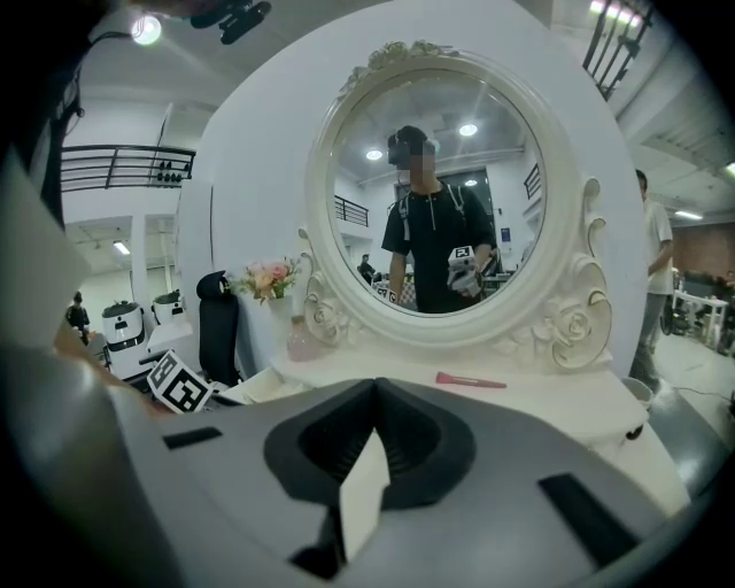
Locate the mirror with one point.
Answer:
[427,190]

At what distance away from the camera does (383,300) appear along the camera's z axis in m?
0.371

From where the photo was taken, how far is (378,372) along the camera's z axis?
327 mm

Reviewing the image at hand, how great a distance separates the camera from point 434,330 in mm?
294

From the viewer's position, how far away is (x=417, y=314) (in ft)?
1.114

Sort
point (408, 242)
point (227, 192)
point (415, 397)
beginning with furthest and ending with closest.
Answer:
1. point (227, 192)
2. point (408, 242)
3. point (415, 397)

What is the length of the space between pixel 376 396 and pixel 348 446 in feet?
0.107

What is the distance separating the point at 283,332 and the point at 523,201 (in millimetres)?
644

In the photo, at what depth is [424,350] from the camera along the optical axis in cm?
31.6

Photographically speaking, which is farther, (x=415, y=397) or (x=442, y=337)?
(x=442, y=337)

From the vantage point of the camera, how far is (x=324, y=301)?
42.2cm

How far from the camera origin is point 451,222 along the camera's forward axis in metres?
0.305

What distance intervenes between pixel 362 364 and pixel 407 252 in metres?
0.262

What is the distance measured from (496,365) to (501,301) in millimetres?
117

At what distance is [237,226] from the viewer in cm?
69.6

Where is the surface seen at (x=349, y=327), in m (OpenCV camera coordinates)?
(-0.055, 0.086, 0.406)

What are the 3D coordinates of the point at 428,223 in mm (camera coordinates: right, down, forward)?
(112, -137, 323)

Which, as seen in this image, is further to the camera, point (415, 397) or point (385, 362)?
point (385, 362)
